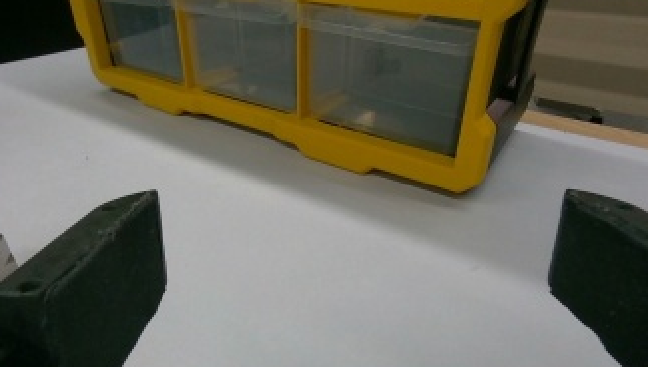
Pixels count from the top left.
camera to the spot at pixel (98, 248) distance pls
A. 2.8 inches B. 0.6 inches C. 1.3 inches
A. 2.8 inches
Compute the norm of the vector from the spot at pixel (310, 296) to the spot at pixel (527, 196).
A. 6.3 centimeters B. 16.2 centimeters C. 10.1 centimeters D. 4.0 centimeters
B. 16.2 centimeters
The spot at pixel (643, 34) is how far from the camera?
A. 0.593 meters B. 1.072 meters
B. 1.072 meters
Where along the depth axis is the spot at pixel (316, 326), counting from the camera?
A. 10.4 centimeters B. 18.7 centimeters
B. 18.7 centimeters
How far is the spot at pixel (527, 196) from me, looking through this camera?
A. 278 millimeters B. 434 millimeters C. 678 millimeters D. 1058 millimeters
A. 278 millimeters
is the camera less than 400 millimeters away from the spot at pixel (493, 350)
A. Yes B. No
A. Yes
